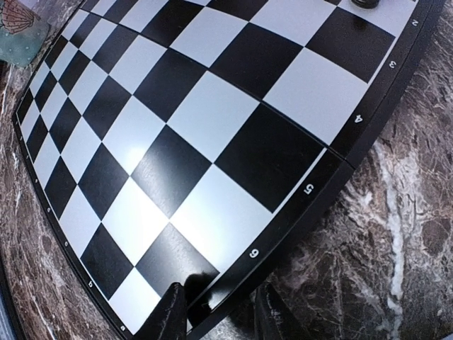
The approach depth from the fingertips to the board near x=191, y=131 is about 4.1 cm.
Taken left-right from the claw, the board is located 1.3 cm to the left.
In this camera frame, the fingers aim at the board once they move up.
